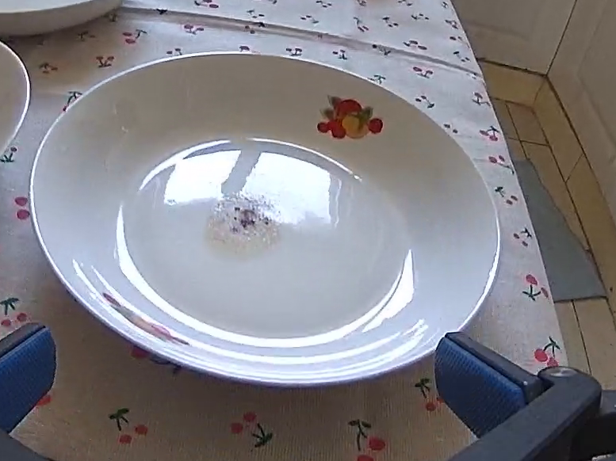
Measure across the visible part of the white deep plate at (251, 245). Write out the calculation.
Actual span ≈ 17.1 cm
Edge pixels: (32, 172), (496, 265)
Apparent span = √((496 − 32)² + (265 − 172)²) = 473 px
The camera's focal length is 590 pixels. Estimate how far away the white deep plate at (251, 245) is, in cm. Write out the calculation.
Distance = focal length × actual span / apparent span = 590 × 17.1 / 473 = 21.3 cm
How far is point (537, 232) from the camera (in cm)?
105.5
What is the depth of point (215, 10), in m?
0.39
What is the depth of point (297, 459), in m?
0.17
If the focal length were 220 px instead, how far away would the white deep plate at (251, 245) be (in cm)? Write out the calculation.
Distance = focal length × actual span / apparent span = 220 × 17.1 / 473 = 8.0 cm
